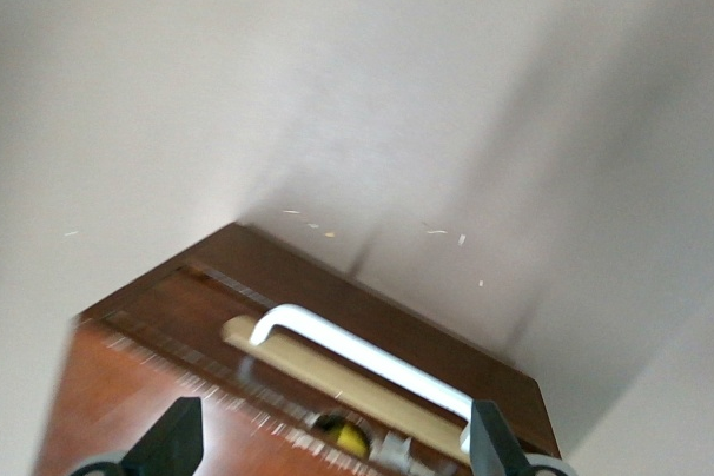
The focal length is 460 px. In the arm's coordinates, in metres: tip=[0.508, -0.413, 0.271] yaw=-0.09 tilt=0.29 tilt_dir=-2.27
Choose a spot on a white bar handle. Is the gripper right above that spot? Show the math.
White bar handle: at (363, 354)
Spot straight below the gripper: (405, 209)
Offset right in the picture ≈ -0.012 m
Offset up in the picture ≈ -0.052 m
Picture right, in the arm's axes = (cos(yaw), sin(yaw)) = (cos(-0.09), sin(-0.09)) = (0.996, -0.090)
Picture up, in the arm's axes = (-sin(yaw), cos(yaw)) = (0.090, 0.996)
Move = offset right · picture right + offset up · picture up = -0.012 · (0.996, -0.090) + (-0.052) · (0.090, 0.996) = (-0.017, -0.051) m
Target = tip + move = (0.508, -0.413) + (-0.017, -0.051) = (0.491, -0.464) m
Distance to move = √((-0.017)² + (-0.051)²) = 0.054 m
Lined up (within 0.02 m)? 0.054 ≥ 0.02, so no
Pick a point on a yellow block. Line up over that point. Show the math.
Yellow block: at (352, 437)
Spot straight below the gripper: (405, 209)
Offset right in the picture ≈ -0.013 m
Offset up in the picture ≈ -0.089 m
Picture right, in the arm's axes = (cos(yaw), sin(yaw)) = (cos(-0.09), sin(-0.09)) = (0.996, -0.090)
Picture up, in the arm's axes = (-sin(yaw), cos(yaw)) = (0.090, 0.996)
Move = offset right · picture right + offset up · picture up = -0.013 · (0.996, -0.090) + (-0.089) · (0.090, 0.996) = (-0.021, -0.087) m
Target = tip + move = (0.508, -0.413) + (-0.021, -0.087) = (0.487, -0.500) m
Distance to move = √((-0.021)² + (-0.087)²) = 0.089 m
Lined up to begin with (within 0.02 m)? 0.089 ≥ 0.02, so no
